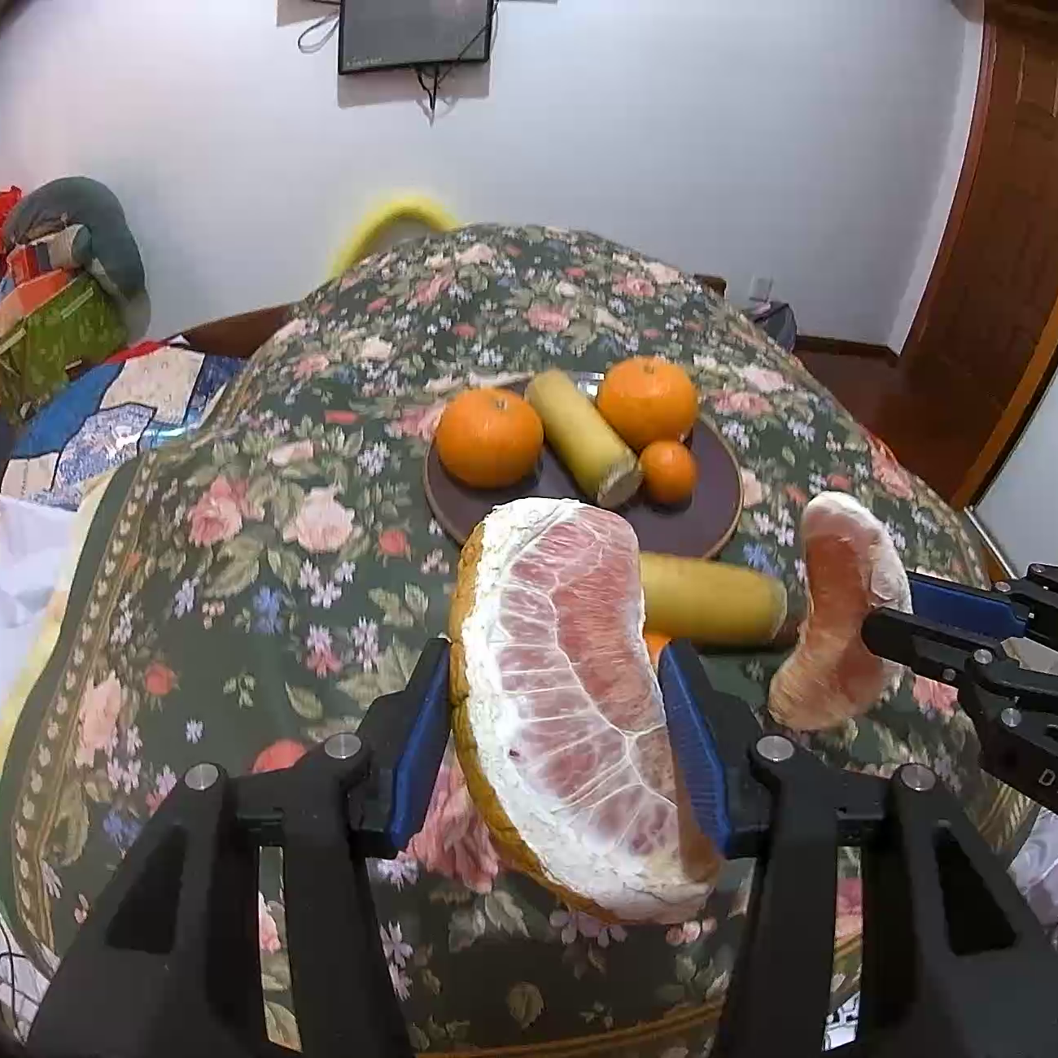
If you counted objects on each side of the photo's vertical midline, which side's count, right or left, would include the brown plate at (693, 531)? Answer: Right
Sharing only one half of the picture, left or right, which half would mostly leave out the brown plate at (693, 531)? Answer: Left
